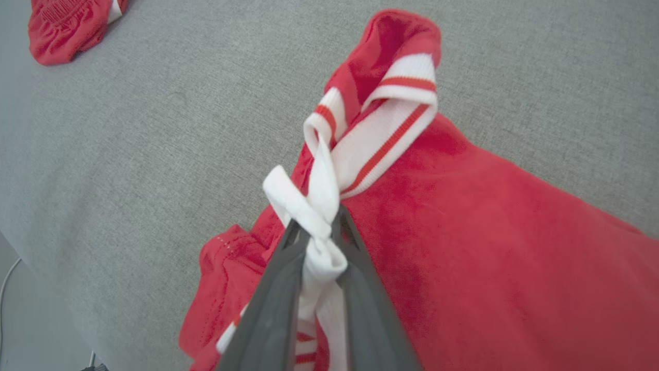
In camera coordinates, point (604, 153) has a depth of 5.2 in.
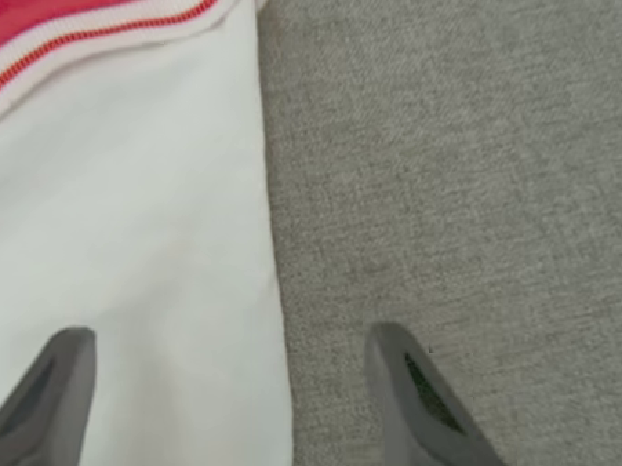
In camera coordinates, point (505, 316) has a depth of 5.2 in.
